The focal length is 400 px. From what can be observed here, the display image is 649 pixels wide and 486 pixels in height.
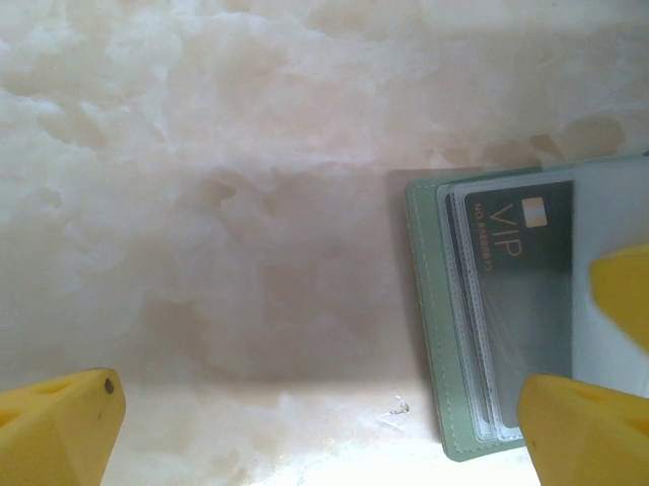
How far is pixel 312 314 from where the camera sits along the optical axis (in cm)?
15.4

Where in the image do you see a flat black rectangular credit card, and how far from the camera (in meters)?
[517, 237], 0.147 meters

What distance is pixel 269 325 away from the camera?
0.503ft

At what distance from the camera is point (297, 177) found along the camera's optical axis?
0.523ft

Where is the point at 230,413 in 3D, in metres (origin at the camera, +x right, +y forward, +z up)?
(-0.033, 0.150, -0.063)

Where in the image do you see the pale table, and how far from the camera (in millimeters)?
(203, 201), 158 millimeters

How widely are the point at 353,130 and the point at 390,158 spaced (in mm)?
19

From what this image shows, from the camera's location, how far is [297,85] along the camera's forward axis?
16.3cm

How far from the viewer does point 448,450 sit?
0.141m

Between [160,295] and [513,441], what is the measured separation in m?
0.142

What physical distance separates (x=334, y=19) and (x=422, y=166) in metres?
0.073

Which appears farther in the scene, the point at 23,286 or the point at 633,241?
the point at 23,286

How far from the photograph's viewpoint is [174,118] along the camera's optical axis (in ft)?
0.529

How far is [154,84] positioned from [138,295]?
86 mm

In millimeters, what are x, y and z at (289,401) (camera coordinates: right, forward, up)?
(-11, 151, -59)

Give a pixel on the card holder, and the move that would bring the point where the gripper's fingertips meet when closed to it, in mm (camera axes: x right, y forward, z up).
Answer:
(460, 354), offset (52, 52, -6)

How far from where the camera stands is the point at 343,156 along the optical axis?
0.161 m

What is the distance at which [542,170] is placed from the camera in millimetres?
152

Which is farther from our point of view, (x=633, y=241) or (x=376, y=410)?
(x=376, y=410)
